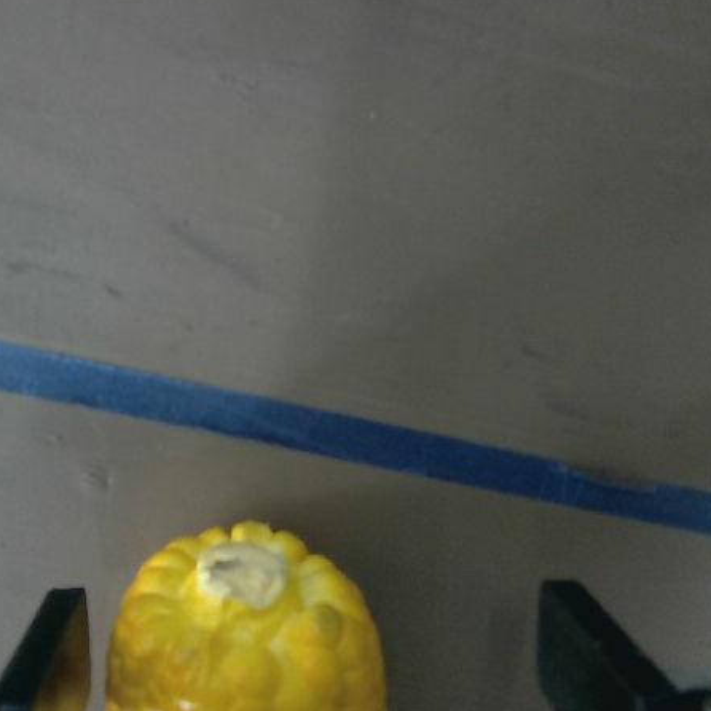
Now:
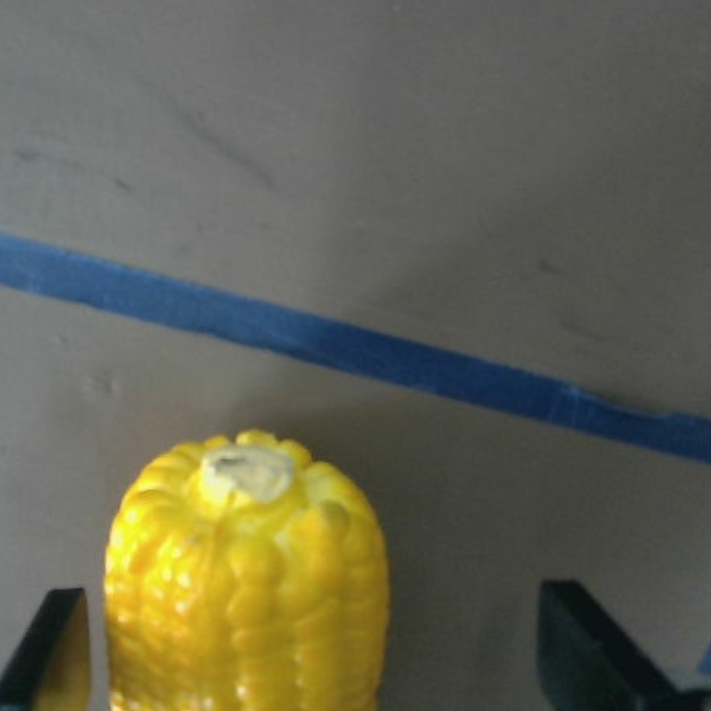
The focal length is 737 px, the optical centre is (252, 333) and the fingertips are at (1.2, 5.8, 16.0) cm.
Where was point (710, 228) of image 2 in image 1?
[688, 309]
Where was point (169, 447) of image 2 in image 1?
[166, 542]
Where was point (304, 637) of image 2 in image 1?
out of view
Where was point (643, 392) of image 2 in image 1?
[631, 468]
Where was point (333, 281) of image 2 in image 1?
[322, 373]
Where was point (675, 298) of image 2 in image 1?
[658, 377]
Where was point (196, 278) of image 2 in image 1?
[187, 375]
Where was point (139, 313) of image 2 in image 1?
[132, 410]
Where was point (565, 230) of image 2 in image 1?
[546, 316]
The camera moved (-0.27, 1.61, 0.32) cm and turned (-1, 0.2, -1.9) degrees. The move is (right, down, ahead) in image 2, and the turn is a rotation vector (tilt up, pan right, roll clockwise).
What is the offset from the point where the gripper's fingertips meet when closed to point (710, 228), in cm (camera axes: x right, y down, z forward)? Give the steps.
Same point in image 1: (688, 309)
Lens distortion: small
With the camera's turn undone = (688, 309) rotated by (1, -0.2, 1.9) degrees = (686, 311)
Disparity in y = 311 - 228 = 83 px
Pixels from centre = 311 - 333 = -22 px
Depth = (focal length · move down - pixels from centre · move ahead) / disparity = (737 · 1.61 - (-22) · 0.32) / 83 = (1186.57 - (-7.04)) / 83 = 1193.61 / 83 = 14.4 cm
Right of the camera = (x - centre x) · depth / focal length = (710 - 252) · 14.4 / 737 = 8.9 cm
Down from the camera = (y - centre y) · depth / focal length = (228 - 333) · 14.4 / 737 = -2.1 cm
From the fingertips = (right, down, depth) - fingertips = (8.9, -2.1, 14.4) - (1.2, 5.8, 16.0) = (7.7, -7.9, -1.6) cm
Would closing now pinch that exact spot? no
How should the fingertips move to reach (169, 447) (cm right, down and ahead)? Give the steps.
Same point in image 1: (166, 542)
Lens distortion: small
With the camera's turn undone = (166, 542) rotated by (1, -0.2, 1.9) degrees = (157, 525)
Disparity in y = 525 - 447 = 78 px
Pixels from centre = 525 - 333 = 192 px
Depth = (focal length · move down - pixels from centre · move ahead) / disparity = (737 · 1.61 - 192 · 0.32) / 78 = (1186.57 - 61.44) / 78 = 1125.13 / 78 = 14.4 cm
Right of the camera = (x - centre x) · depth / focal length = (169 - 252) · 14.4 / 737 = -1.6 cm
Down from the camera = (y - centre y) · depth / focal length = (447 - 333) · 14.4 / 737 = 2.2 cm
From the fingertips = (right, down, depth) - fingertips = (-1.6, 2.2, 14.4) - (1.2, 5.8, 16.0) = (-2.8, -3.6, -1.6) cm
Would closing now pinch that exact spot? no
